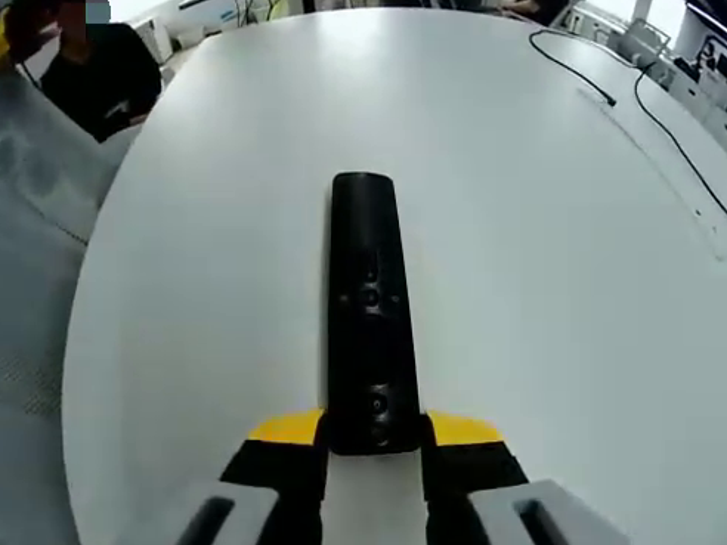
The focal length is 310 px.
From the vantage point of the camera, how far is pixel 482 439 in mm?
80

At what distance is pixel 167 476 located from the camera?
108mm

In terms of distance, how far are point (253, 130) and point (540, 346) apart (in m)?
0.268

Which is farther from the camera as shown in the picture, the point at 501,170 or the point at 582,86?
the point at 582,86

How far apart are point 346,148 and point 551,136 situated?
0.191 meters

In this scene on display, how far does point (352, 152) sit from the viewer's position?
21.5 centimetres

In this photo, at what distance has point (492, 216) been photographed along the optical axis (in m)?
0.181

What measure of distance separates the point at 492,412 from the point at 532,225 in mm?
119

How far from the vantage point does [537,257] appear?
0.538 feet

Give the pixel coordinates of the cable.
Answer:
(676, 142)

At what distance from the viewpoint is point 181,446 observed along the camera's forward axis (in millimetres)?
117

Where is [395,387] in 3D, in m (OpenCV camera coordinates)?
(0.012, 0.045, 0.116)

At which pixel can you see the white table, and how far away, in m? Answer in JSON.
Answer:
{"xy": [571, 216], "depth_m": 0.180}

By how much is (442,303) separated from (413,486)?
0.090 meters

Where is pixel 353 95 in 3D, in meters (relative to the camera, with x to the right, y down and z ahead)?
(-0.010, -0.170, 0.265)

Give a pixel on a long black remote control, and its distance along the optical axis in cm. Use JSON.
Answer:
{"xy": [368, 312], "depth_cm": 13.1}

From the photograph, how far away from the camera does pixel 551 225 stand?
17.7 cm

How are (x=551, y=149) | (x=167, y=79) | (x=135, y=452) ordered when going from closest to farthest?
(x=135, y=452) → (x=551, y=149) → (x=167, y=79)

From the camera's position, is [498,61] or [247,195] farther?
[498,61]

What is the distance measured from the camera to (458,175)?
0.657ft
